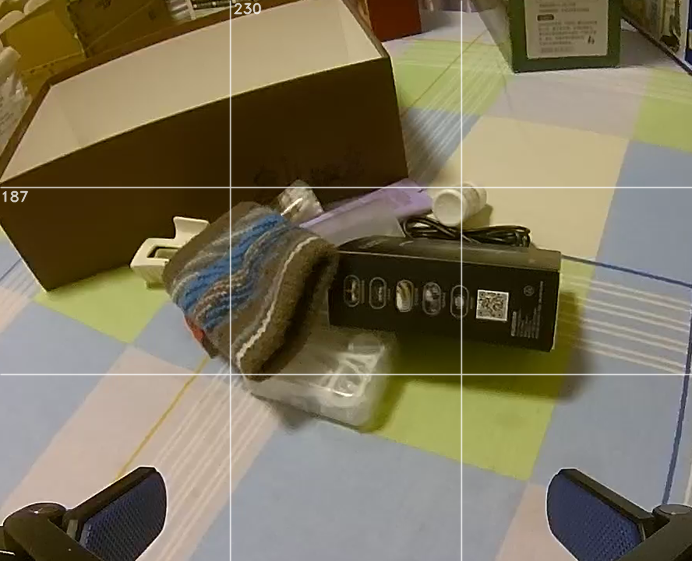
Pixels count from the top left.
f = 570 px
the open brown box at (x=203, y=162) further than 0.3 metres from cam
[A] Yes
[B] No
A
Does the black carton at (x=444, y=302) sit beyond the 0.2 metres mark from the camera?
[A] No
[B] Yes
B
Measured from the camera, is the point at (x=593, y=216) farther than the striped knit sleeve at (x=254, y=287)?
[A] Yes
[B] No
A
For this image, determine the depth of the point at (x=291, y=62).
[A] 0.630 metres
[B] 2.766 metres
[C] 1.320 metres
A
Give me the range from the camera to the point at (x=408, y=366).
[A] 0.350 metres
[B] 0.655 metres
A
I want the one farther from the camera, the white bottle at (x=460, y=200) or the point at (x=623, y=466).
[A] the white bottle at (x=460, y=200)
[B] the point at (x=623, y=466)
A
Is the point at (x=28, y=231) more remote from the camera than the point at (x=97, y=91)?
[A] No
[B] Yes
A
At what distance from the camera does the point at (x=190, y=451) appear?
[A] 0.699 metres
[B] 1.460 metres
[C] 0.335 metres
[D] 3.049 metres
C
